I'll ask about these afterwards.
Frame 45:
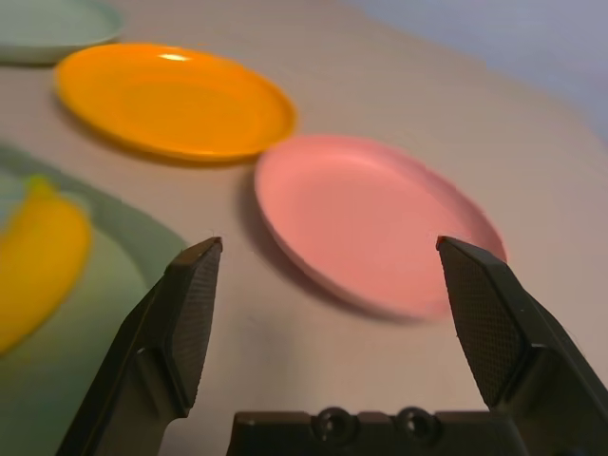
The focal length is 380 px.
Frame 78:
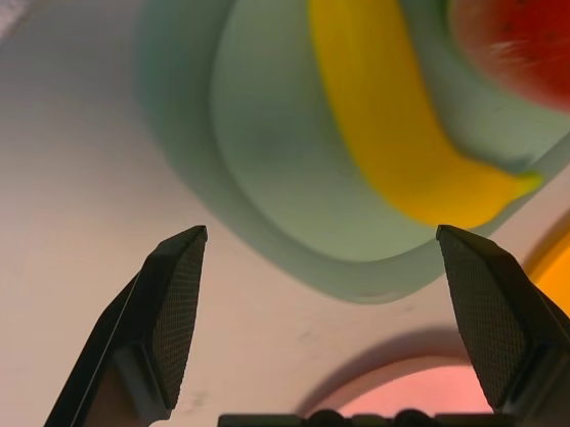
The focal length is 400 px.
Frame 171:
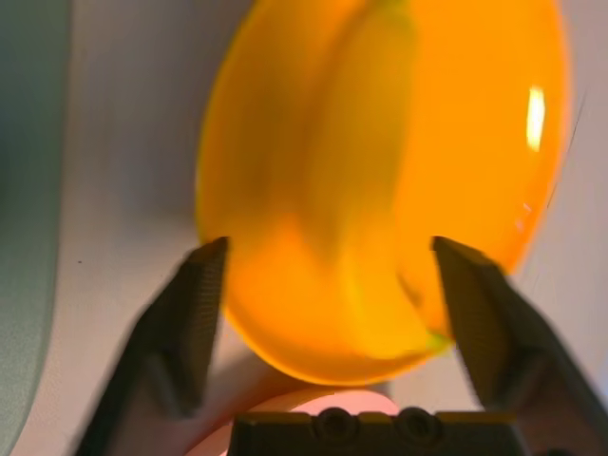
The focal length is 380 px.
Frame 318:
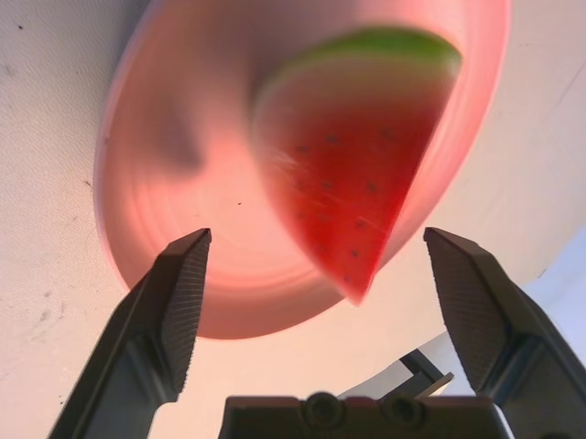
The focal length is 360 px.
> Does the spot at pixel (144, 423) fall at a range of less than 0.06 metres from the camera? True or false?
False.
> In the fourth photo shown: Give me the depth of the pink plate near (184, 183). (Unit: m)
~0.133 metres.
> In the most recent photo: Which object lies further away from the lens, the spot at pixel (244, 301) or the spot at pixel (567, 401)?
The spot at pixel (244, 301).
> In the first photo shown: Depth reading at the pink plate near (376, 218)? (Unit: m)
~0.293 metres.
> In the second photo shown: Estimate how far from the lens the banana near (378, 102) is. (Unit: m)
~0.180 metres.
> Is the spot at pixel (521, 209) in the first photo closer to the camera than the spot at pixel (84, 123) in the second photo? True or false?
False.
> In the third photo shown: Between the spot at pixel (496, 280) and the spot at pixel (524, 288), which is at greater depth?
The spot at pixel (524, 288).
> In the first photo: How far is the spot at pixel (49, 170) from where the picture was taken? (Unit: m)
~0.246 metres.
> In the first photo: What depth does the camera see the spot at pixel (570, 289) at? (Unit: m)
~0.297 metres.
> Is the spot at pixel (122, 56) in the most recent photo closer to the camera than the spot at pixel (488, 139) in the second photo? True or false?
True.
